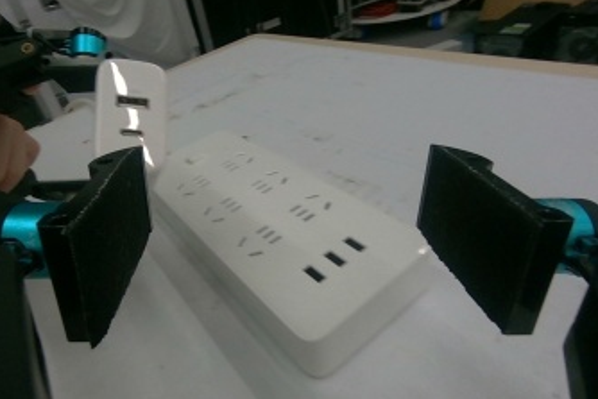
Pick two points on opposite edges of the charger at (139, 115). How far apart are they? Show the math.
Real size ≈ 2.6 cm
Edges: (97, 115), (165, 115)
Size in pixels = 165 - 97 = 68 px
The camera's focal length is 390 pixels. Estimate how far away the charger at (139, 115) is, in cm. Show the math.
Distance from the camera = focal length · real size / size in pixels = 390 · 2.6 / 68 = 14.9 cm
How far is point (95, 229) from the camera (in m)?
0.078
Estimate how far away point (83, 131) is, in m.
0.500
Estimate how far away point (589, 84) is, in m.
0.337
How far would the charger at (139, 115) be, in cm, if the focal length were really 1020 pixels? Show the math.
Distance from the camera = focal length · real size / size in pixels = 1020 · 2.6 / 68 = 39.0 cm
